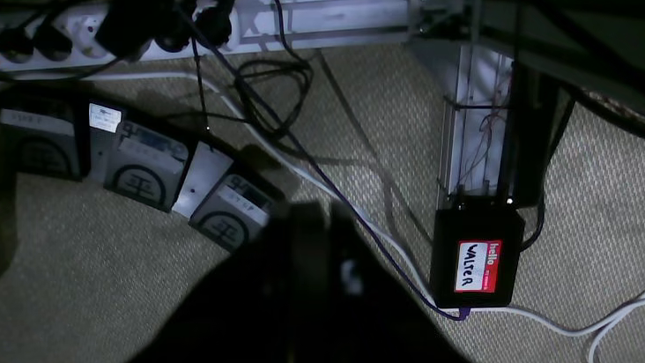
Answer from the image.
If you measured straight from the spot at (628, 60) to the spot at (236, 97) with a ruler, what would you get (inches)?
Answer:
Around 17 in.
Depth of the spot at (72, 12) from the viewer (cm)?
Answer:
48 cm, roughly.
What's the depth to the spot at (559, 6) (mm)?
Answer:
Around 321 mm.
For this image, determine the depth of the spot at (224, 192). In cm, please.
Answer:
Somewhere near 60 cm.
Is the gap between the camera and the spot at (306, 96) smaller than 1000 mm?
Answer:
yep
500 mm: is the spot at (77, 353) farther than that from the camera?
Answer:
yep
